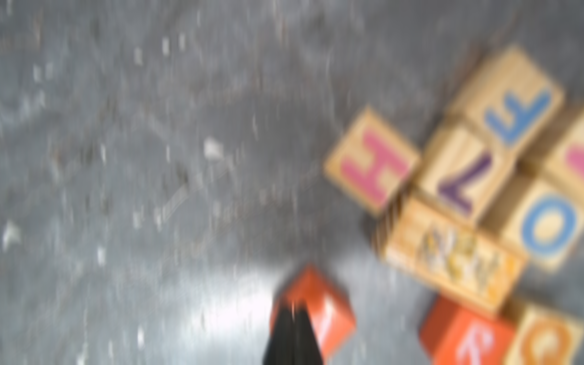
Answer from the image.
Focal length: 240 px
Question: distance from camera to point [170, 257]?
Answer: Roughly 122mm

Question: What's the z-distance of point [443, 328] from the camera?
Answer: Roughly 111mm

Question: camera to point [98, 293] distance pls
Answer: Roughly 125mm

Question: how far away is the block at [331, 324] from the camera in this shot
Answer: Roughly 108mm

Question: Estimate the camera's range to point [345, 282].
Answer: Roughly 121mm

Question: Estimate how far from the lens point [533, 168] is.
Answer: Roughly 102mm

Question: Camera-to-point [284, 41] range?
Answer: Roughly 105mm

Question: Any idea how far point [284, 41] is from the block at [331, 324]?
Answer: Roughly 121mm

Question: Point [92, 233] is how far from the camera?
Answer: Roughly 121mm

